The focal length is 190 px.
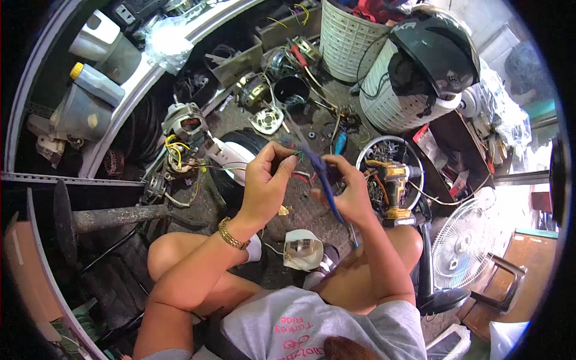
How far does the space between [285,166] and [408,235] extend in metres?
0.358

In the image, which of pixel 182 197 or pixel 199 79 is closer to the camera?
pixel 199 79

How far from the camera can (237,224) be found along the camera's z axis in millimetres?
251

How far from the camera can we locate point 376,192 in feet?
1.936

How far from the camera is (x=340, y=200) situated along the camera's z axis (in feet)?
0.938

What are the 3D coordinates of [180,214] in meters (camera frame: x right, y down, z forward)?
(-0.458, 0.154, 0.746)

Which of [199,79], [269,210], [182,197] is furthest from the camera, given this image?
[182,197]

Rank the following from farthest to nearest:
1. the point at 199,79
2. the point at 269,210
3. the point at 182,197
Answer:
1. the point at 182,197
2. the point at 199,79
3. the point at 269,210

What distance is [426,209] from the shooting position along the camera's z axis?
0.542 meters

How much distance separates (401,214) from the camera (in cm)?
50.6

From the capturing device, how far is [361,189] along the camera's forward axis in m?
0.289

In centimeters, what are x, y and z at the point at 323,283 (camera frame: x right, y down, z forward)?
(11.5, 27.8, 43.7)

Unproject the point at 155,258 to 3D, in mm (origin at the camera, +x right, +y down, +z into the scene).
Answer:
(-232, 144, 264)

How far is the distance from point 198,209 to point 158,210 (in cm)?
18.1

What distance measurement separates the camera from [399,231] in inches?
14.78

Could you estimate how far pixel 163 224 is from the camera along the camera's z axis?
76.8 centimetres

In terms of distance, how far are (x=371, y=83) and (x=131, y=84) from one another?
2.519 ft

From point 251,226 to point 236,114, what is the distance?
621mm

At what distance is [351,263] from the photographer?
0.429m

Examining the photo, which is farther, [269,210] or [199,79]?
[199,79]

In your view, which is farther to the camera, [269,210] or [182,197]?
[182,197]

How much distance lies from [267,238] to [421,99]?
0.686 meters

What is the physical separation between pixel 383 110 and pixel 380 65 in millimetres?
156
